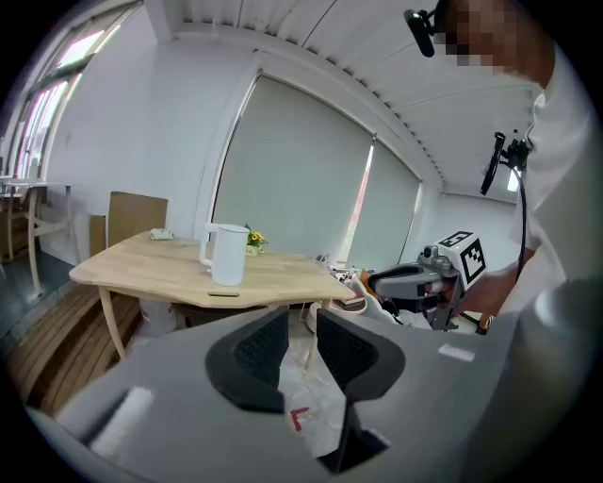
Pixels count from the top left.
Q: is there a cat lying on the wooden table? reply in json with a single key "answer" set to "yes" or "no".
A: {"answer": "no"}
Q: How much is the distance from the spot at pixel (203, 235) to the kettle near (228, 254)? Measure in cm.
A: 12.7
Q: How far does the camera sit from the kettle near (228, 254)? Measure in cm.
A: 53.0
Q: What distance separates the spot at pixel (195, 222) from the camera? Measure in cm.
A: 100.0
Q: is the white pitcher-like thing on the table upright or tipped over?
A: it's standing upright.
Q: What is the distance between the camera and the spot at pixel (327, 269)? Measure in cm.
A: 171.2
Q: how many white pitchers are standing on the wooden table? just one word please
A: one
